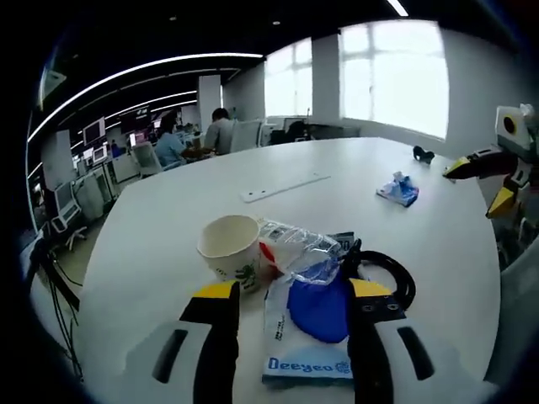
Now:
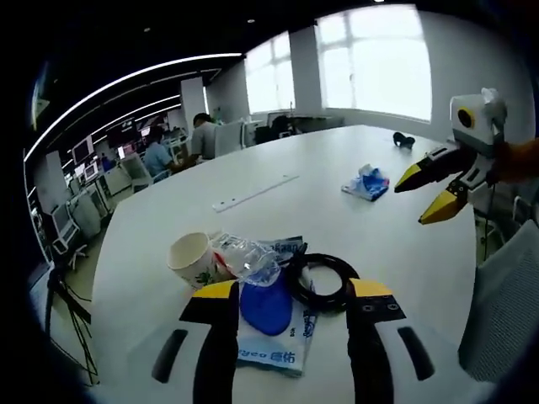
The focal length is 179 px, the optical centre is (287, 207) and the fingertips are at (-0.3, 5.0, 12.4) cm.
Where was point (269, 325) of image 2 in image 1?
[327, 331]
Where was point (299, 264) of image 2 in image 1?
[356, 261]
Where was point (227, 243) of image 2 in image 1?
[278, 232]
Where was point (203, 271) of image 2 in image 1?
[247, 263]
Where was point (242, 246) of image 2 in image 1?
[300, 235]
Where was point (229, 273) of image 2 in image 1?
[273, 268]
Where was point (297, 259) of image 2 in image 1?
[354, 255]
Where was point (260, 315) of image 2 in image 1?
[317, 319]
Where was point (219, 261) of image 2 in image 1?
[263, 253]
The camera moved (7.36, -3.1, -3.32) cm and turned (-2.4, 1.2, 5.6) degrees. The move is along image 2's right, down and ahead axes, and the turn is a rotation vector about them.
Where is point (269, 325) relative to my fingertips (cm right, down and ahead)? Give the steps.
Same point in image 1: (327, 331)
Lens distortion: too large to triangulate
Depth by eye ~ 18.6 cm
Right of the camera ~ -2.3 cm
Down from the camera ~ 14.6 cm
From the fingertips = (right, down, depth) - fingertips = (-2.3, 14.6, 18.6) - (-0.3, 5.0, 12.4) = (-2.0, 9.6, 6.2) cm
Would the fingertips close on that exact spot? no
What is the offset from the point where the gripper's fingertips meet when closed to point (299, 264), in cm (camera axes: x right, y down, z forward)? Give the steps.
Same point in image 1: (356, 261)
Lens distortion: too large to triangulate
Depth by eye ~ 26.2 cm
Right of the camera ~ 1.9 cm
Down from the camera ~ 8.7 cm
From the fingertips = (right, down, depth) - fingertips = (1.9, 8.7, 26.2) - (-0.3, 5.0, 12.4) = (2.2, 3.7, 13.8) cm
Would the fingertips close on that exact spot? no
